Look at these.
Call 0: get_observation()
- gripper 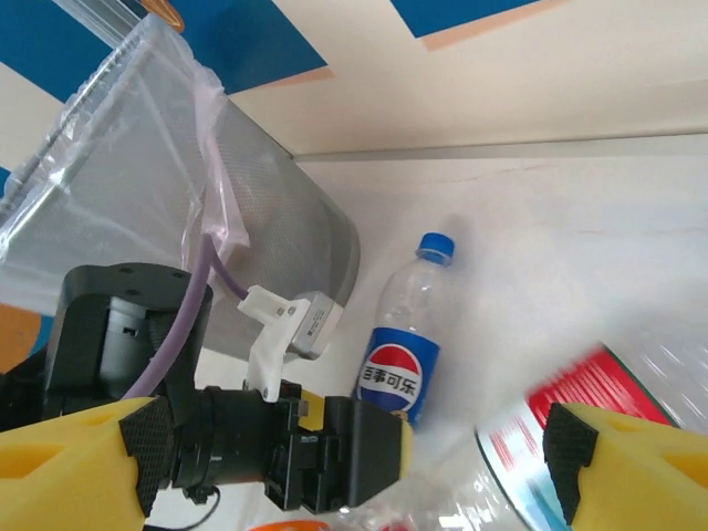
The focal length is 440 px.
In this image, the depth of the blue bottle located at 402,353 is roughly 12.8 inches.
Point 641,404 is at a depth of 8.2 inches.
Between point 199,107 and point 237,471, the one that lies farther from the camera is point 199,107.
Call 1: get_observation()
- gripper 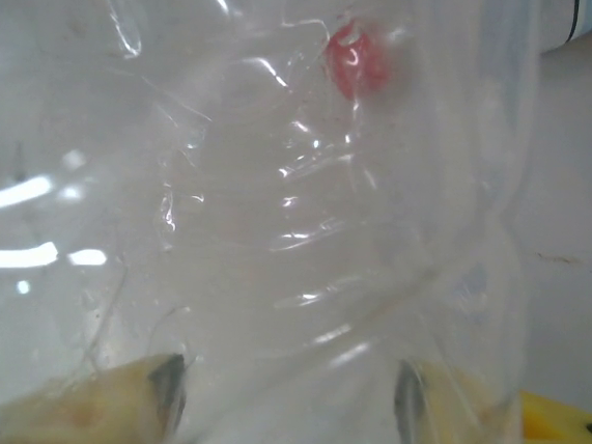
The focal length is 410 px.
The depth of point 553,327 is 7.2 inches.
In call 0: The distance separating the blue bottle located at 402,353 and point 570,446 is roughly 9.6 inches.
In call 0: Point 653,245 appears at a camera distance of 11.7 inches.
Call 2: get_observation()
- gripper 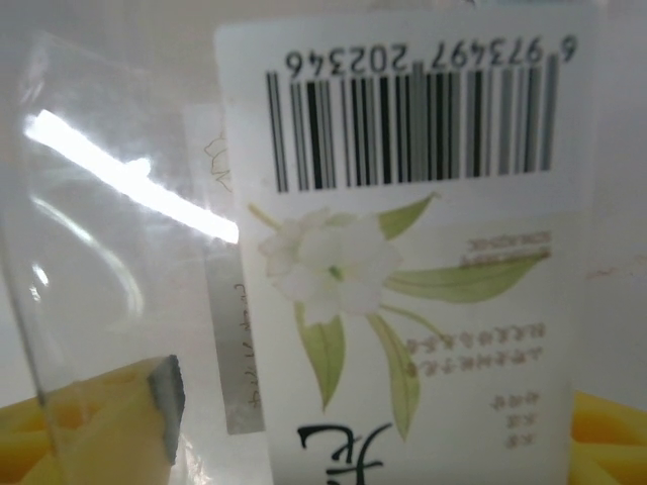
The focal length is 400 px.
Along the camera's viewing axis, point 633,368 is 6.5 inches out.
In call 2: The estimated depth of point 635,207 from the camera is 7.1 inches.
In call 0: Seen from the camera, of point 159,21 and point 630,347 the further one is point 159,21.
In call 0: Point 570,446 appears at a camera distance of 3.3 inches.
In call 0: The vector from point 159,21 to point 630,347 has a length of 16.3 inches.
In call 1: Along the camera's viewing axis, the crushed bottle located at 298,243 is 8.3 inches out.
